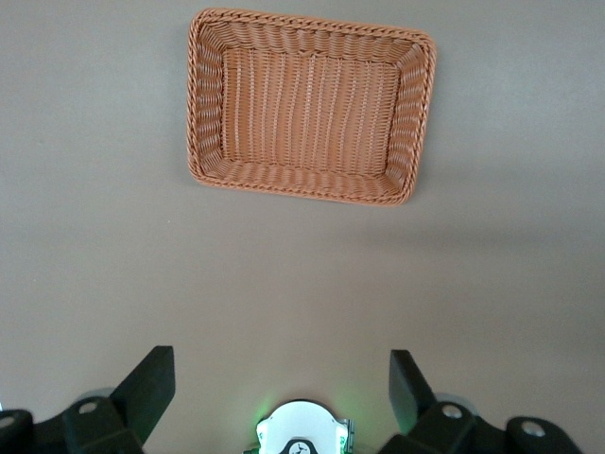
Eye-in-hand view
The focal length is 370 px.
Query: Given 100cm, is point [125, 58] nearer the camera than that?
(A) Yes
(B) No
Result: A
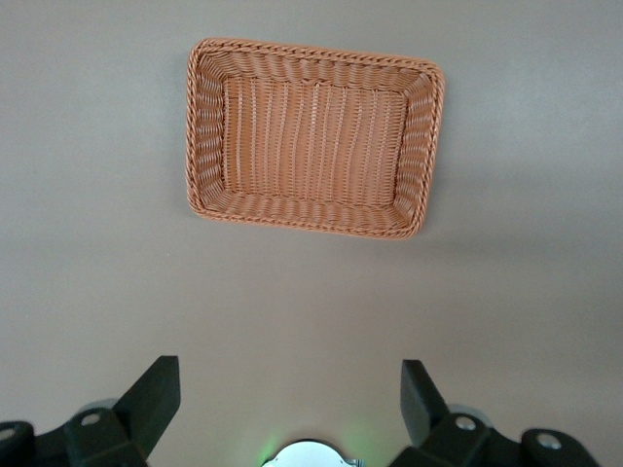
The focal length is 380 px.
Query: Given 100cm, is point [499, 195] nearer the camera than that?
(A) No
(B) Yes
Result: B
